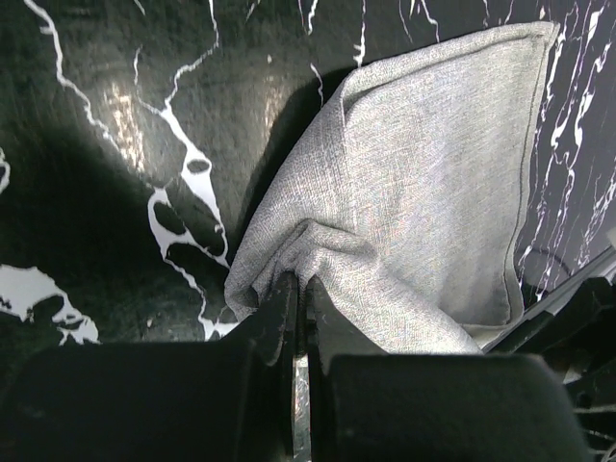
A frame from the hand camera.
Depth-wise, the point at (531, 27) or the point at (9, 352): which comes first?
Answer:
point at (9, 352)
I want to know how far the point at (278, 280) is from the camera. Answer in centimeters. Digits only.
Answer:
13.1
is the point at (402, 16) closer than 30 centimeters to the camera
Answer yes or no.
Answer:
Yes.
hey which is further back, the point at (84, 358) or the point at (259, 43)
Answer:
point at (259, 43)
